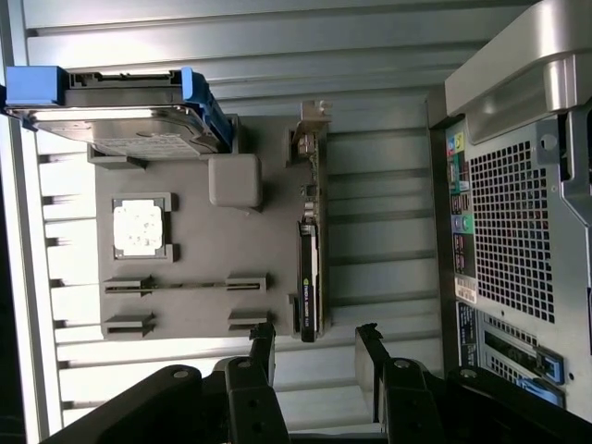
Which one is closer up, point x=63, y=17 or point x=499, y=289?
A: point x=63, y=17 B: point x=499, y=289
B
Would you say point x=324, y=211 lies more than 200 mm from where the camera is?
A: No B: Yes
B
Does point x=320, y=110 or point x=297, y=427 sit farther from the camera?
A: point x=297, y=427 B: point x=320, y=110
A
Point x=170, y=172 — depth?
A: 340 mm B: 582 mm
A
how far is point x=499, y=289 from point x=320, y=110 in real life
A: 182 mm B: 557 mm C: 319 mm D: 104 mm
A
